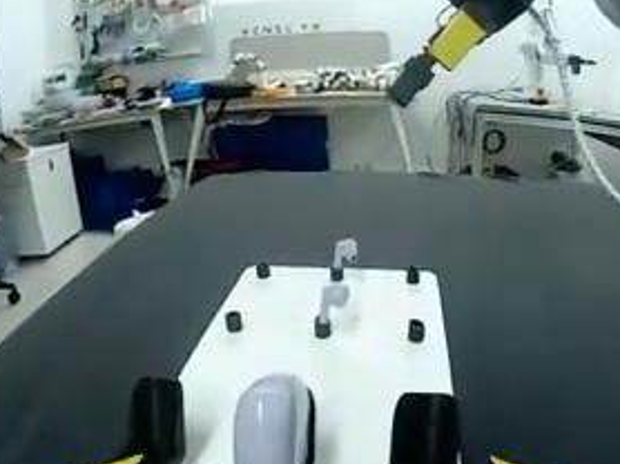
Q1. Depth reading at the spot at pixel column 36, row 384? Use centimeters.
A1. 26.8 centimetres

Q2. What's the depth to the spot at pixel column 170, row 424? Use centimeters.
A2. 18.7 centimetres

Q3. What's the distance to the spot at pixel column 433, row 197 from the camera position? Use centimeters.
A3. 60.7 centimetres

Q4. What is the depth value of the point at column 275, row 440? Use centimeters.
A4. 16.0 centimetres

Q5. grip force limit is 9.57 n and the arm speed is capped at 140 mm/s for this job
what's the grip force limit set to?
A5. 9.57 n

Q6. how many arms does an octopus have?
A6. eight

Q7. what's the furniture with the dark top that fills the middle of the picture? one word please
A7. table

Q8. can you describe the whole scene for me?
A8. a white board with six short black pegs sits on a dark grey table, and two white earbuds are standing in the middle pegs. a shiny white rounded object is held close to the camera between two black gripper fingers. behind the table there's a cluttered workshop with benches, tools and part of a black and yellow robot arm at the upper right.

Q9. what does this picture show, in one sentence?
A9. a gripper's view of a white board with black pegs and two earbuds on a dark table in a messy lab.

